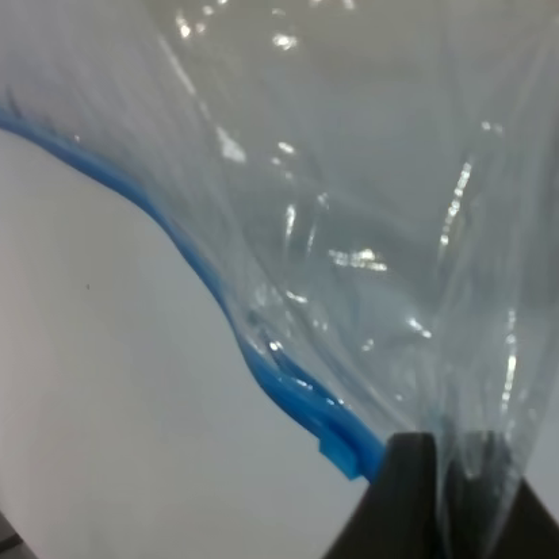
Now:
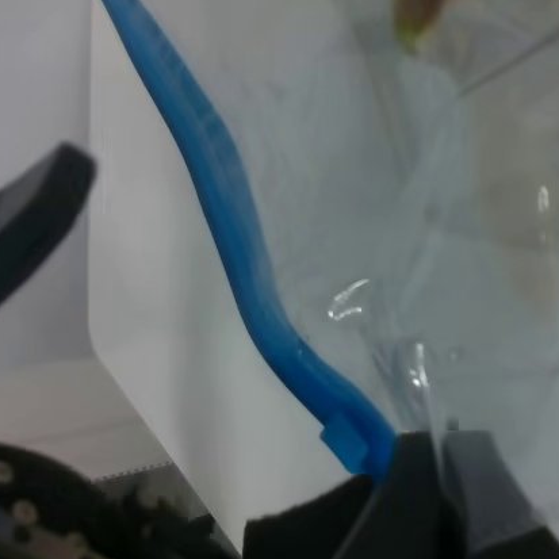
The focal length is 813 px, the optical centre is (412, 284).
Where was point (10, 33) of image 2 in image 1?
out of view
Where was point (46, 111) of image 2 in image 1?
out of view
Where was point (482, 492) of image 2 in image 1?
on the gripper
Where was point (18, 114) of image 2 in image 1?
out of view
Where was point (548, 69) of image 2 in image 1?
out of view
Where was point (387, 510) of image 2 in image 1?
on the gripper
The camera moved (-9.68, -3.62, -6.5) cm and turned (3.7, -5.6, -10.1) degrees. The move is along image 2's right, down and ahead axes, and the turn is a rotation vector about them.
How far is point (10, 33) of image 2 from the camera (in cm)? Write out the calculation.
Same point in image 1: out of view, so can't triangulate
Depth by eye ≈ 57.0 cm
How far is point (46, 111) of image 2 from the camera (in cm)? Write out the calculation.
Same point in image 1: out of view, so can't triangulate
Depth by eye ≈ 59.7 cm
